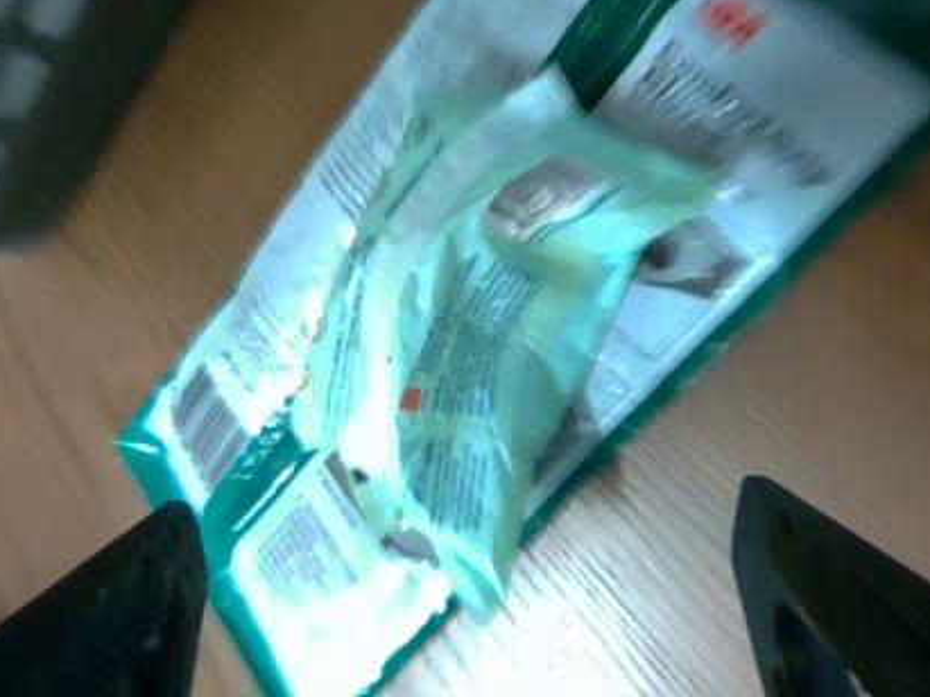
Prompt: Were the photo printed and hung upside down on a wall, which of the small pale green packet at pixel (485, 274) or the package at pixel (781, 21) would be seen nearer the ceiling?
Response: the small pale green packet

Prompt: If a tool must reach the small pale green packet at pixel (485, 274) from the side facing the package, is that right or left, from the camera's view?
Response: right

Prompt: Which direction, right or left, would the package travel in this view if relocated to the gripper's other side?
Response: left

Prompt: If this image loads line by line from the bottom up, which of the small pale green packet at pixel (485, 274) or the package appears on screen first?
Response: the small pale green packet

